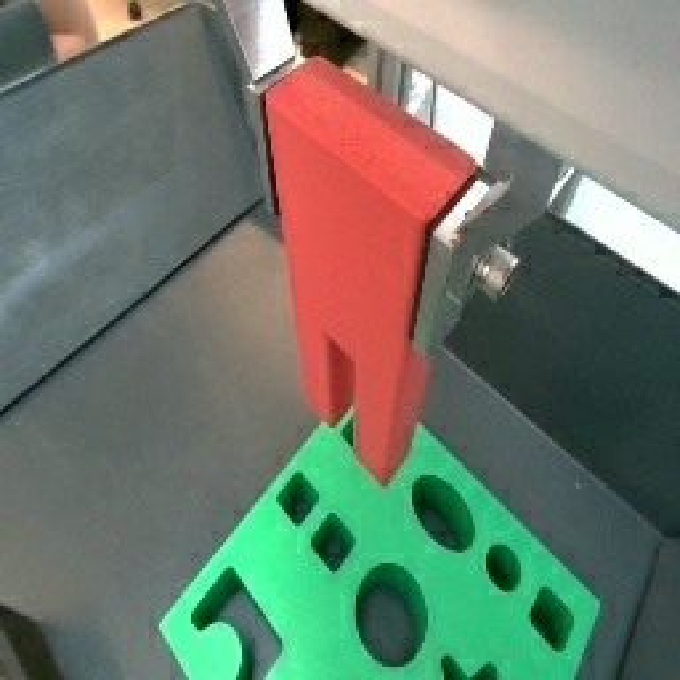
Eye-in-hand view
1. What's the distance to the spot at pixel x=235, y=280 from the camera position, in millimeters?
511 millimeters.
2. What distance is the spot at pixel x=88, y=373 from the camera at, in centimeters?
44.7 centimeters.
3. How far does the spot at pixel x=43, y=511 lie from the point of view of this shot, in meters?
0.376 meters.
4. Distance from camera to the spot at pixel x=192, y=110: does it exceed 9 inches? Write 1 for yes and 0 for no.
1
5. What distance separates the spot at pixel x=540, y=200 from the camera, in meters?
0.090 meters.
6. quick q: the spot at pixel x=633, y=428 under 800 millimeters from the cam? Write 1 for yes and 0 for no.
1
